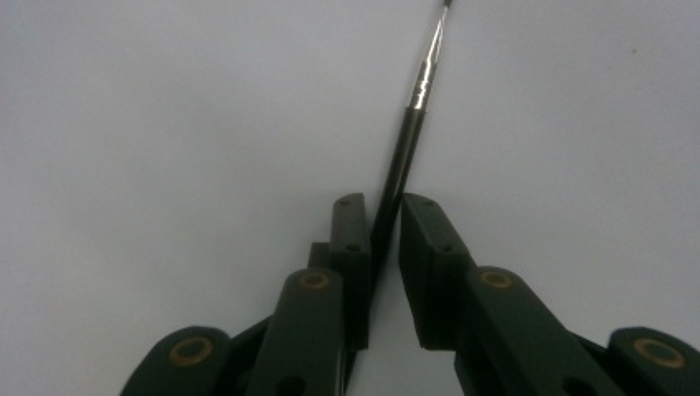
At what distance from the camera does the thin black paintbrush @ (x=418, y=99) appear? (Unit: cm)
11.2 centimetres or so.
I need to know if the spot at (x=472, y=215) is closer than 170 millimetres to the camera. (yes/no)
yes
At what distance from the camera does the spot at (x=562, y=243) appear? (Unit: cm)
I'd estimate 11.4 centimetres.
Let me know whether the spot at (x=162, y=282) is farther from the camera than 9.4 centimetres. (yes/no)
yes
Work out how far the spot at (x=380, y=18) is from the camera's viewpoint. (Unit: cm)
Its depth is about 11.1 centimetres.
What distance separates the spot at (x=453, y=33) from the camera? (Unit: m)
It's roughly 0.111 metres from the lens.
